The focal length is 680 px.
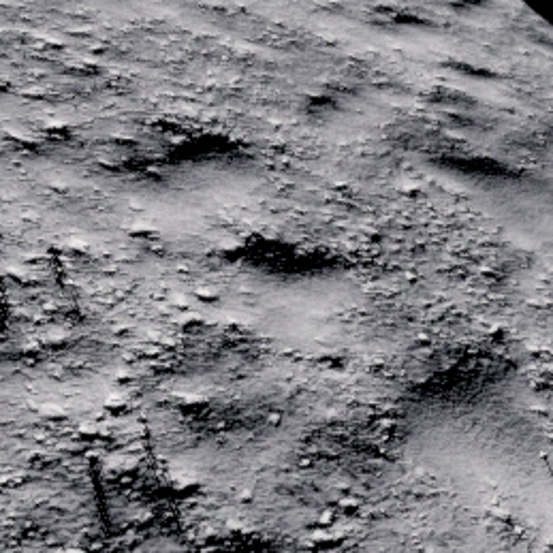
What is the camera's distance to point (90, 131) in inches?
166

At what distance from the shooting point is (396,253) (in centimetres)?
422

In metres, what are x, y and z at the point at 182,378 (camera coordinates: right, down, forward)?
(-0.41, 0.47, 2.97)

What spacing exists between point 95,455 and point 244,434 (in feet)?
2.11

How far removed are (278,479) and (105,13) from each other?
13.4 feet

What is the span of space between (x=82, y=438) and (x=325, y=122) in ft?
10.9

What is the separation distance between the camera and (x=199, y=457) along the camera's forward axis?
106 inches

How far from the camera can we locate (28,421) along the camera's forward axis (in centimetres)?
259

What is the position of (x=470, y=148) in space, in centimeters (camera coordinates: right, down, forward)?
(158, -99, 566)

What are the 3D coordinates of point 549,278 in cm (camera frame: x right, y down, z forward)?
(183, 4, 454)

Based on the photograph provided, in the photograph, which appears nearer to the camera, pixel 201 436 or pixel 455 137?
pixel 201 436

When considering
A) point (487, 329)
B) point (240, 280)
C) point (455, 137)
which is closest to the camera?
point (240, 280)

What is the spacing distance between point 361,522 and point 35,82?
10.9 feet

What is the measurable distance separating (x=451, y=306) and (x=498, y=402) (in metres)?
0.71

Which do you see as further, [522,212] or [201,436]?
[522,212]

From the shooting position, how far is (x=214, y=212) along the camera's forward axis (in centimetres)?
397

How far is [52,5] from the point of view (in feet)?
17.4

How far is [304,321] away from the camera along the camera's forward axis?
349cm

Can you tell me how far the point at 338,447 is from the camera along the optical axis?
292cm

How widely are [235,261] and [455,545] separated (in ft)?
5.99

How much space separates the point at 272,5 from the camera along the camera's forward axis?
6.69 metres

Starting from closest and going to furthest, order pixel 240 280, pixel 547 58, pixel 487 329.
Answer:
pixel 240 280
pixel 487 329
pixel 547 58

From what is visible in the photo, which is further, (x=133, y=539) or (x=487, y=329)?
(x=487, y=329)
